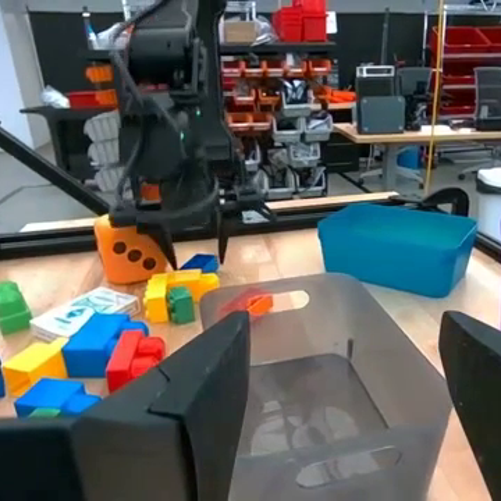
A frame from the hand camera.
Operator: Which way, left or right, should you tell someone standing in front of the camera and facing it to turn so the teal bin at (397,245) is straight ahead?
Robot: left
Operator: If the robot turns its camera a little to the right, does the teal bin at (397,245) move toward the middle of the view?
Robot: yes
